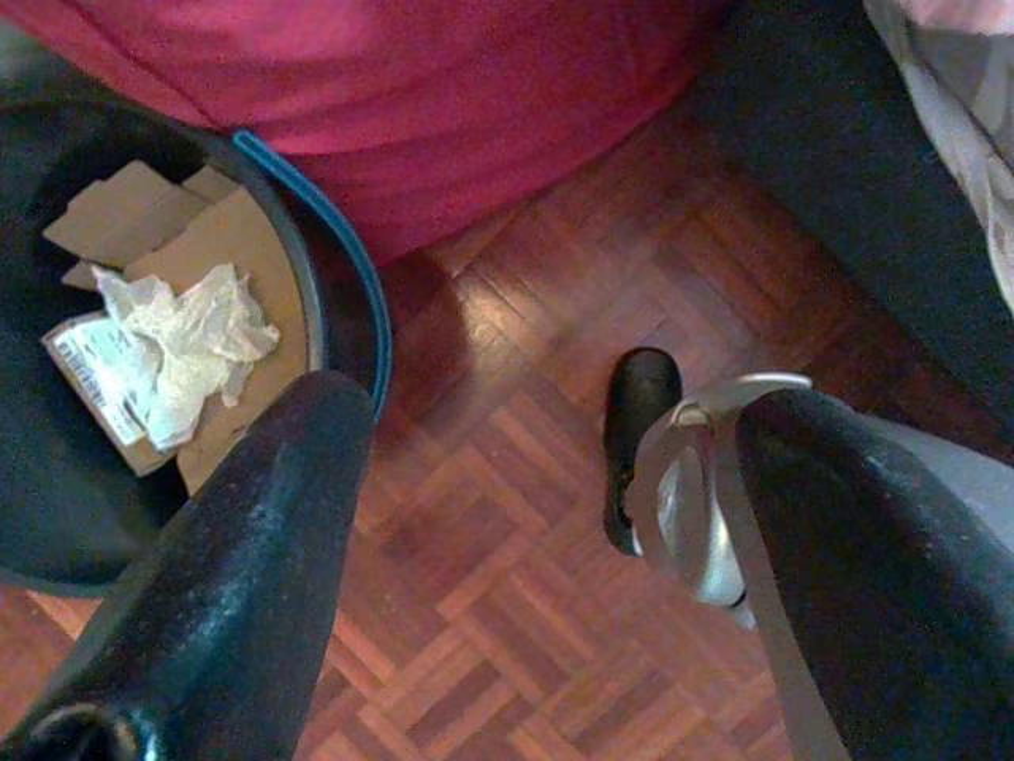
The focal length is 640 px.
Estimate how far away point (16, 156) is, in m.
0.379
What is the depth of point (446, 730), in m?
0.665
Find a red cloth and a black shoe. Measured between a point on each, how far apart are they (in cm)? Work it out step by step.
Red cloth: at (428, 111), depth ≈ 38.4 cm
Black shoe: at (645, 387), depth ≈ 60.3 cm
Difference in the image plane ≈ 24.5 cm
Depth difference = 60.3 - 38.4 = 21.9 cm
Straight-line distance = sqrt(difference in the image plane^2 + depth difference^2) = sqrt(24.5^2 + 21.9^2) = 32.9 cm
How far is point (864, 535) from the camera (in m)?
0.069
